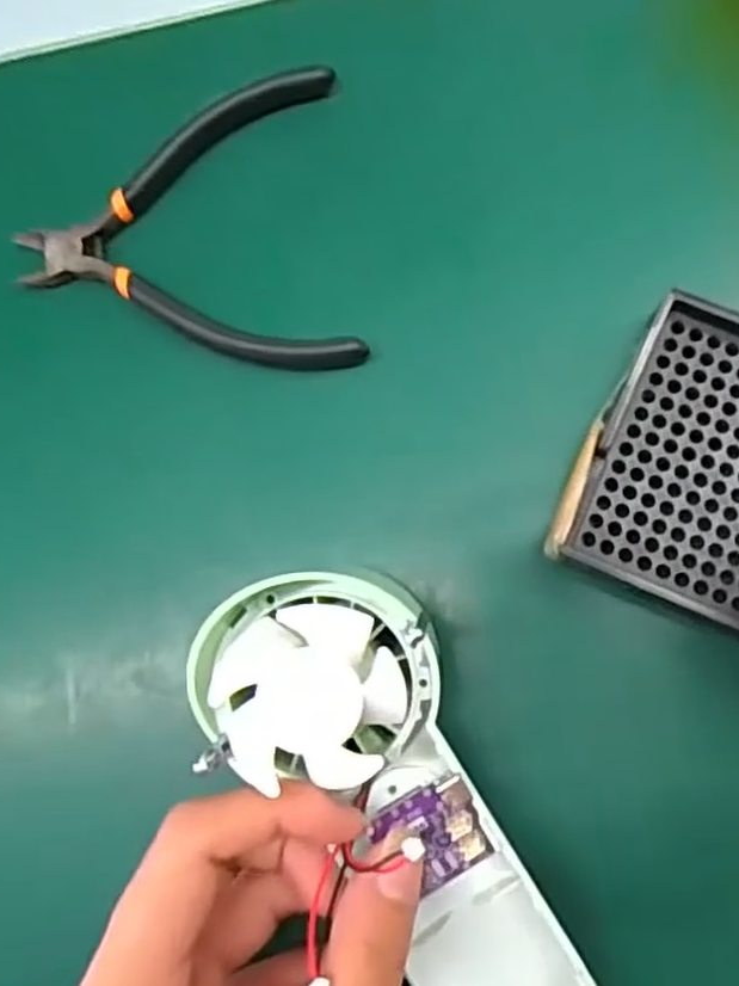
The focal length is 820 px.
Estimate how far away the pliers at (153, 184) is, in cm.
27.6
